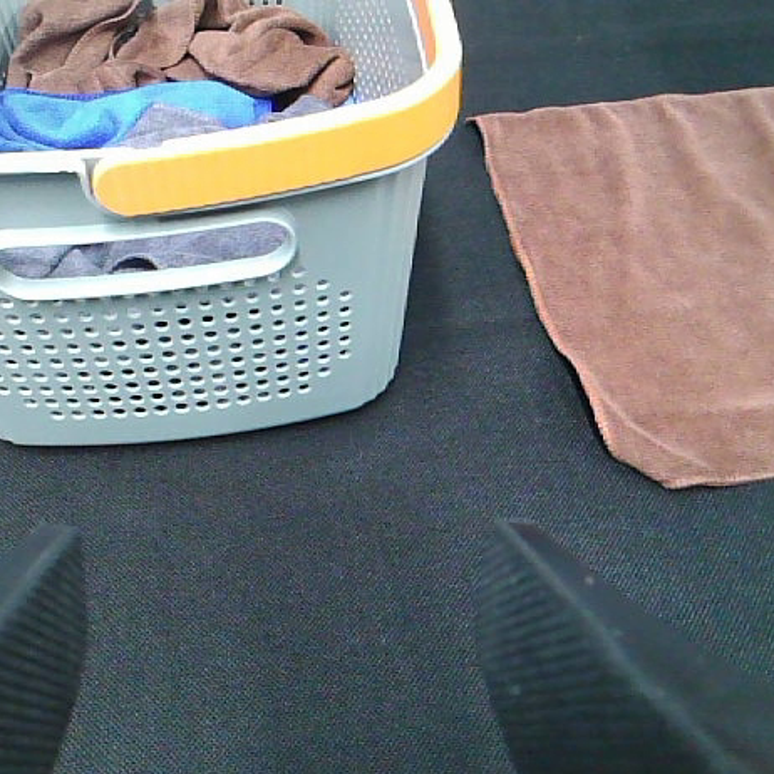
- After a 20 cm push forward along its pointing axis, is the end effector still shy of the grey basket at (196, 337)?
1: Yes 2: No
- 1: Yes
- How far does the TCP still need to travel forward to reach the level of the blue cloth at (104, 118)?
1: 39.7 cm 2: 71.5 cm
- 1: 39.7 cm
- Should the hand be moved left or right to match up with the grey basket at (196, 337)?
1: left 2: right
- 1: left
